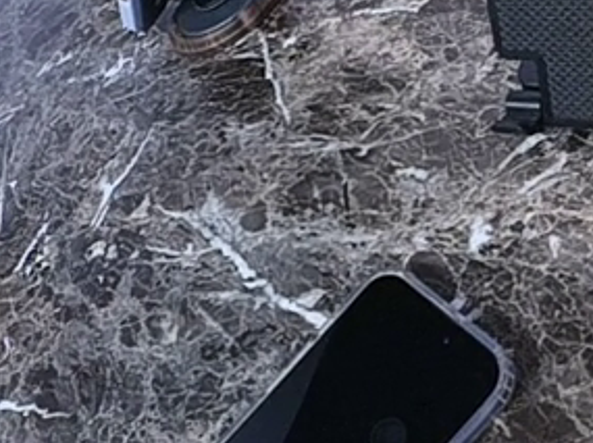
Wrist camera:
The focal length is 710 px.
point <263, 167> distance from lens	35.3 cm
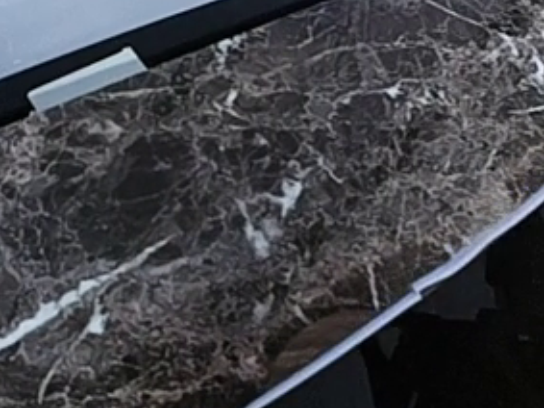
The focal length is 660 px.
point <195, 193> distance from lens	28.3 cm
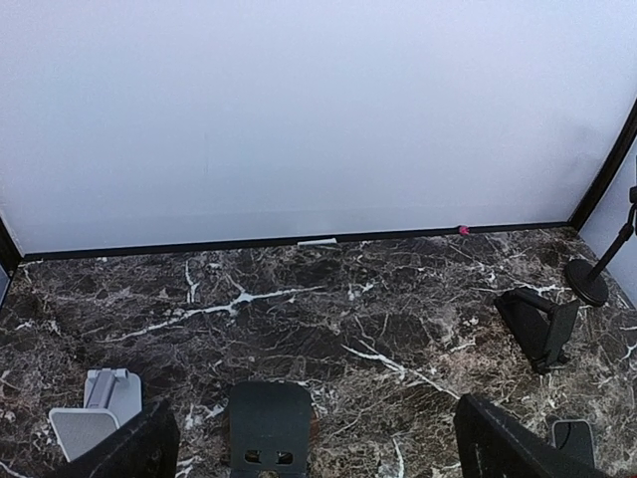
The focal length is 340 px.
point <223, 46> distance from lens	31.5 cm
